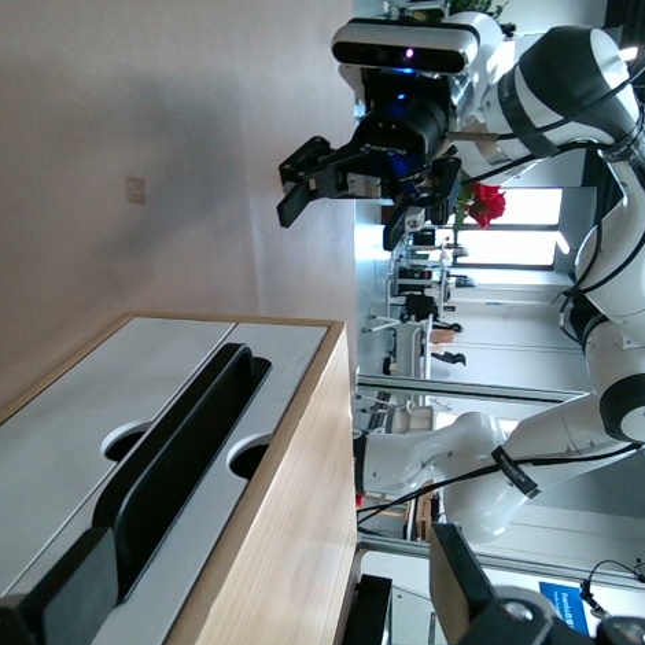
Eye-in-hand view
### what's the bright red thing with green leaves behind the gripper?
a red flower

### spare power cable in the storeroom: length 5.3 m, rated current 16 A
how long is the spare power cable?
The spare power cable is 5.3 m long.

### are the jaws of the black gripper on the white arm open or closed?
The jaws are open, with nothing between them.

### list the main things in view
A white robot arm with a black gripper and camera, a white and wood cabinet, a red flower, windows and an office area behind.

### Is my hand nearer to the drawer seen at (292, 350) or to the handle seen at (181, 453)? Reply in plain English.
Of the drawer seen at (292, 350) and the handle seen at (181, 453), the fingers are closer to the handle.

